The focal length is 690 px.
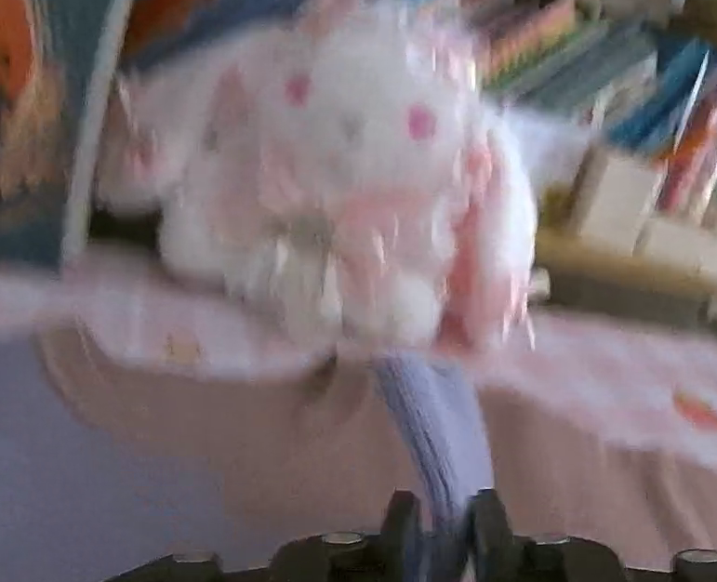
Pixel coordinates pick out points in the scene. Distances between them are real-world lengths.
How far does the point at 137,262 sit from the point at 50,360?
0.120 metres

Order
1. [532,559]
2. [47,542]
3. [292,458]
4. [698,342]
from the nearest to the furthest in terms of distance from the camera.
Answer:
[532,559] < [47,542] < [292,458] < [698,342]

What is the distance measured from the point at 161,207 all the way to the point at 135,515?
19.2 cm

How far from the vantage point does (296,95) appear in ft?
1.080

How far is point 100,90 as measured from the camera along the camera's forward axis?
1.052ft

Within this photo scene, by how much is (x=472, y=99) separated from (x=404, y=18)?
5.4 centimetres

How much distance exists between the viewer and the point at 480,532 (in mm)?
106

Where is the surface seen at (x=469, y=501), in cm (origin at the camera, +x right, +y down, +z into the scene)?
(1.9, 3.7, 11.8)

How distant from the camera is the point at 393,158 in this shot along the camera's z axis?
0.330 m

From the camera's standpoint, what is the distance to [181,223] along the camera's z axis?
13.87 inches

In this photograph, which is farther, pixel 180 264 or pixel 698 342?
pixel 698 342

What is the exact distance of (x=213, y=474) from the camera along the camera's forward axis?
24.3cm

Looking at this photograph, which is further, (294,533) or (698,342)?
(698,342)

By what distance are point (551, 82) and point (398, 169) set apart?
8.82 inches

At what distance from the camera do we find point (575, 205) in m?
0.512

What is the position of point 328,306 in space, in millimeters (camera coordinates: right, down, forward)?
(-15, 8, 349)

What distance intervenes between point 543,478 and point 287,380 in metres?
0.123

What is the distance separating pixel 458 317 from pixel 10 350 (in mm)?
229

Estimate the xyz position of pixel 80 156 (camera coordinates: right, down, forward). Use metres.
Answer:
(-0.139, -0.067, 0.322)

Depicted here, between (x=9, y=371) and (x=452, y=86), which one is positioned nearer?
(x=9, y=371)

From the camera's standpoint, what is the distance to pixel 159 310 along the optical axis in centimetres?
34.2

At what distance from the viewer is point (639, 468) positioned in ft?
1.037

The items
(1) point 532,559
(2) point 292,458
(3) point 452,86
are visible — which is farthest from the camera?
(3) point 452,86
